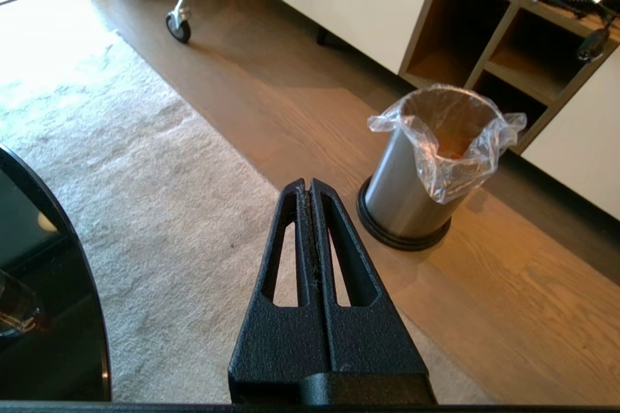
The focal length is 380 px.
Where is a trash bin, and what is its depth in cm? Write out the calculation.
Location: (452, 129)
Edges: (366, 228), (474, 92)
Span in pixels = sqrt((474 - 366)^2 + (228 - 92)^2) = 174 px
Real span ≈ 36.7 cm
Distance from the camera = focal length * real span / span in pixels = 380 * 36.7 / 174 = 80.1 cm
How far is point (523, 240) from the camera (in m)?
0.909
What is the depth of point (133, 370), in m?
0.734
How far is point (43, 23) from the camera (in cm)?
134.2
